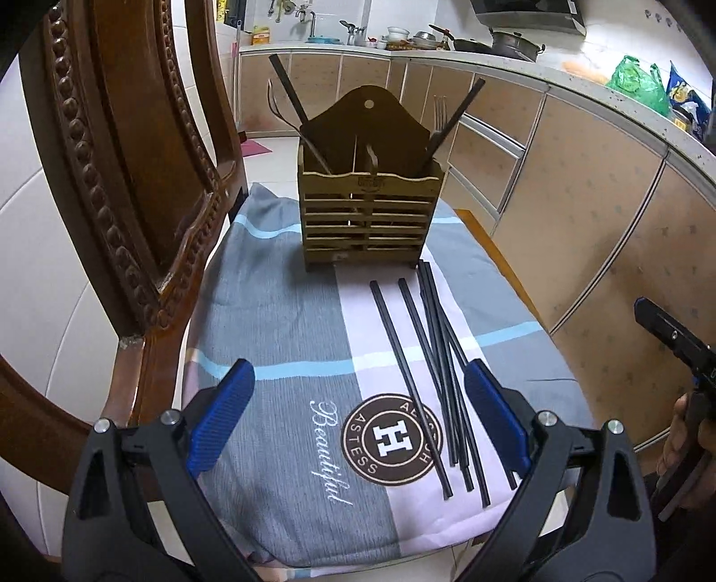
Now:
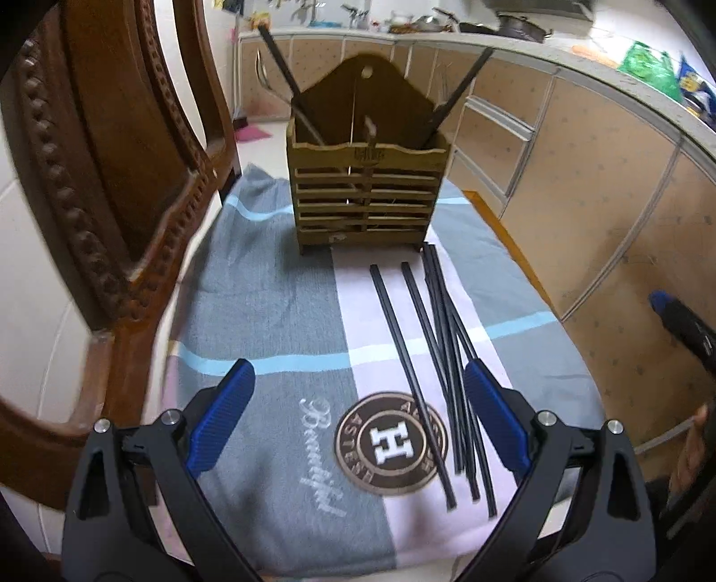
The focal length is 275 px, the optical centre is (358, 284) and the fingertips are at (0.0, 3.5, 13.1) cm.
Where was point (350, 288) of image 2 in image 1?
[353, 302]
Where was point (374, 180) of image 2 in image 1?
[375, 204]
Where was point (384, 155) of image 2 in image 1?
[384, 183]
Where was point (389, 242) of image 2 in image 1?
[387, 260]
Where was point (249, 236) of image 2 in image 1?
[258, 253]
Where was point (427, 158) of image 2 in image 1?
[423, 185]
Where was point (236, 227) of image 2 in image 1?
[246, 244]
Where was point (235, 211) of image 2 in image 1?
[244, 230]
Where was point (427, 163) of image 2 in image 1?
[423, 189]
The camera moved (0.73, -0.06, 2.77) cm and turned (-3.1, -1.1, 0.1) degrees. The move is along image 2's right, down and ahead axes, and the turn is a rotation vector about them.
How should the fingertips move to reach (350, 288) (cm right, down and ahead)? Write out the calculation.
Match in image 1: (353, 302)
Lens distortion: small
Without the rotation = (353, 302) rotated by (3.1, 1.1, -0.1) degrees = (358, 287)
Parallax in x = 358 - 350 = 8 px, too small to triangulate
Depth by eye: about 26.6 cm
Right of the camera = (x - centre x) * depth / focal length = (350 - 358) * 26.6 / 275 = -0.8 cm
Down from the camera = (y - centre y) * depth / focal length = (288 - 284) * 26.6 / 275 = 0.4 cm
Offset = (right, down, depth) - fingertips = (-0.8, 0.4, 26.6) - (0.0, 3.5, 13.1) = (-0.8, -3.1, 13.5) cm
Is that point where the fingertips would close? no
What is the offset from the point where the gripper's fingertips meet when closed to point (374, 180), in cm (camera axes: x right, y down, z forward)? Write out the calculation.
Match in image 1: (375, 204)
Lens distortion: small
Without the rotation = (375, 204) rotated by (3.1, 1.1, -0.1) degrees = (380, 187)
Parallax in y = 187 - 180 = 7 px, too small to triangulate
Depth by eye: about 22.9 cm
Right of the camera: about 1.4 cm
Down from the camera: about -9.1 cm
Offset = (right, down, depth) - fingertips = (1.4, -9.1, 22.9) - (0.0, 3.5, 13.1) = (1.4, -12.6, 9.8) cm
Is that point where the fingertips would close? no
